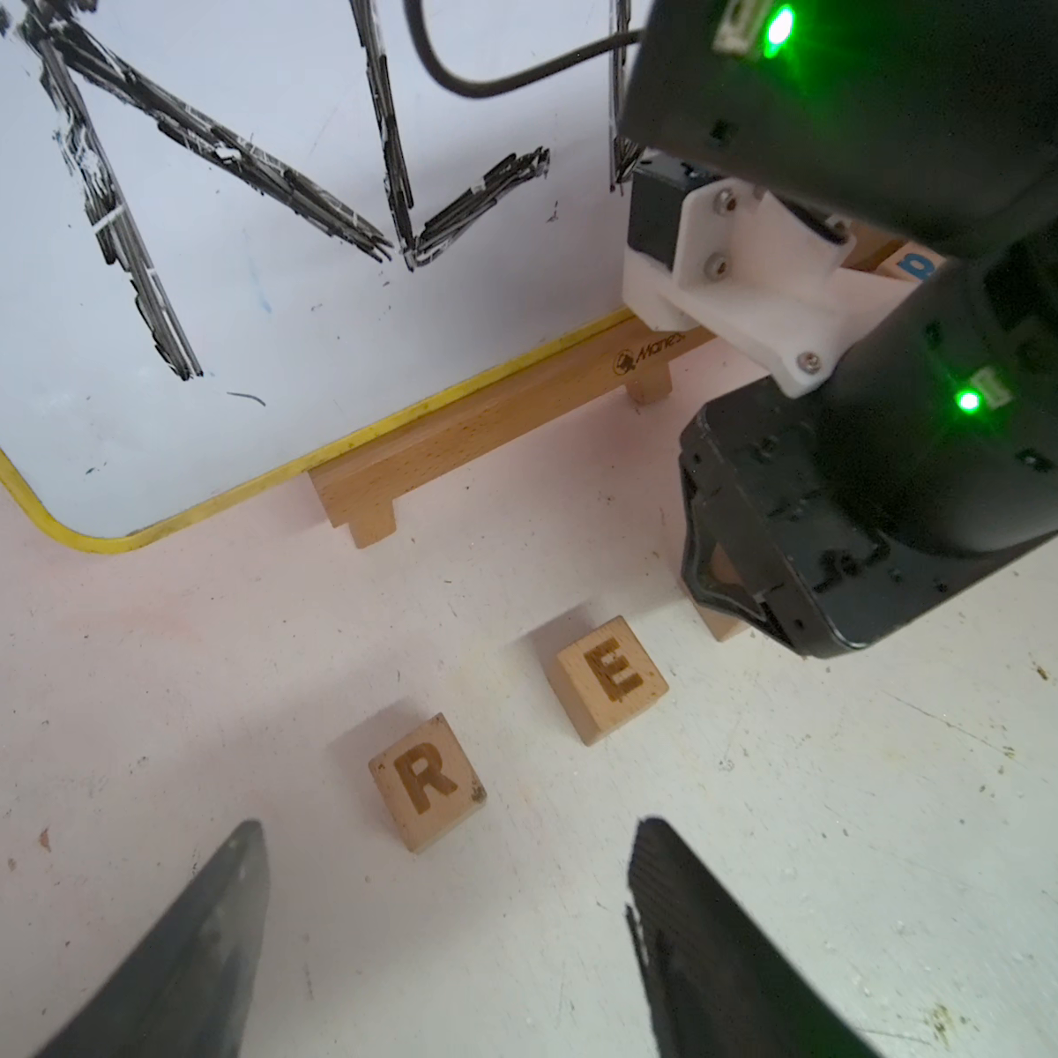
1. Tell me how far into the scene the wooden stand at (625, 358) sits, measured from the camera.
That's 0.241 m.
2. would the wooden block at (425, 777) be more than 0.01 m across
yep
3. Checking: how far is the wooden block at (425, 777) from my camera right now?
It's about 0.192 m away.
